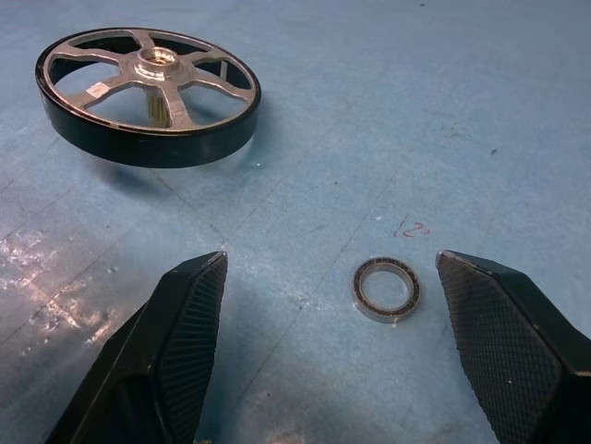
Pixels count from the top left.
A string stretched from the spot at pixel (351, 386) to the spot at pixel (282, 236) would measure 5.6 centimetres.
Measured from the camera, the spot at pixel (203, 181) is 15.1 centimetres away.
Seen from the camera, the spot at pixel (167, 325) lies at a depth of 6.7 centimetres.
